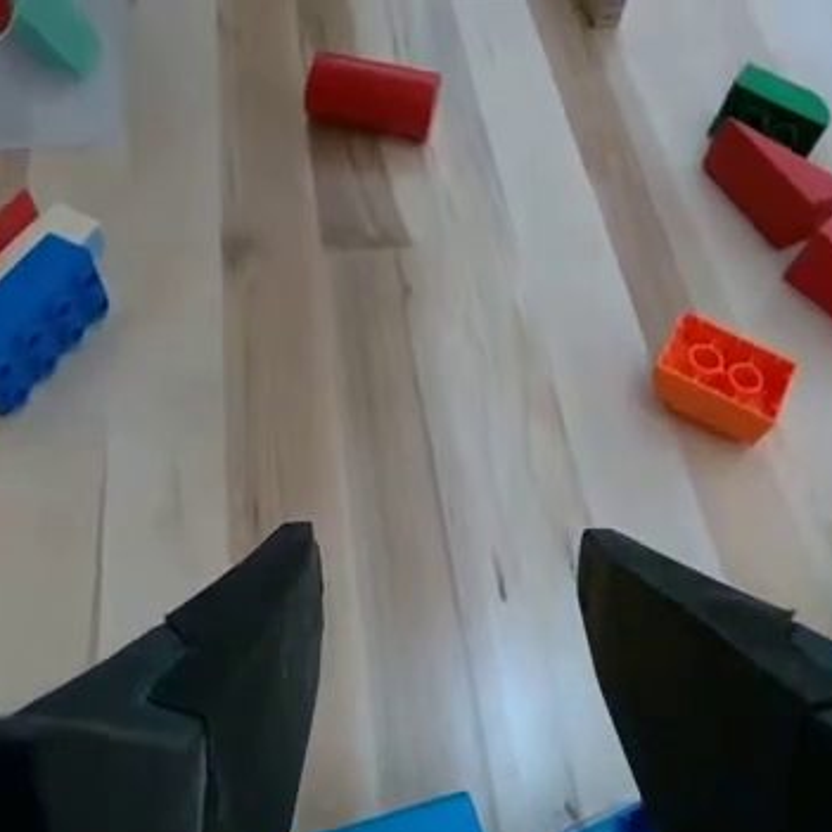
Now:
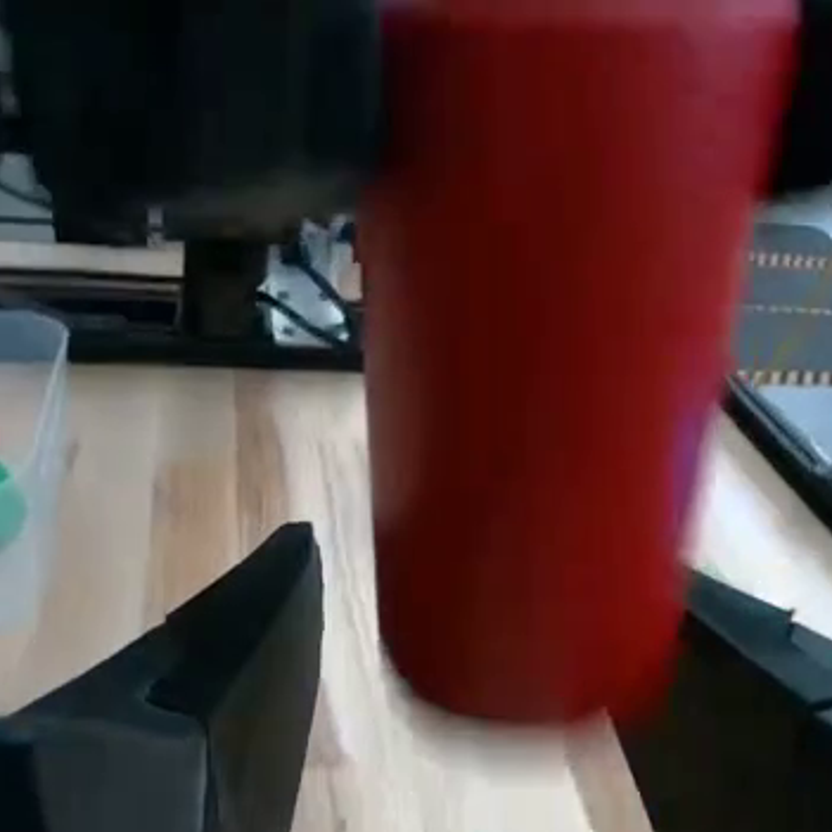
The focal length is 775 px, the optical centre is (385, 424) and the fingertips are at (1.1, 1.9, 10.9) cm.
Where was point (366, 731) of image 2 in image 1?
[428, 214]
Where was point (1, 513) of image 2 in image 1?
[74, 43]
